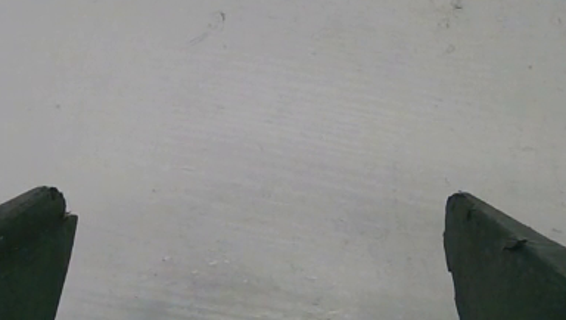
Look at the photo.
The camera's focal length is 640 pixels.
**Need depth of point (506,67) from the camera. Report lengths in centimeters.**
Approximately 24.8 cm.

**Range to point (295,37) (centimeters)?**
Around 25.4 cm.

**Find the distance between point (87,164) and the camera. Report lengths in centimeters.**
Estimated at 23.0 cm.

**What's the depth of point (441,186) in this frame (centimeters)?**
Point (441,186) sits about 22.6 cm away.

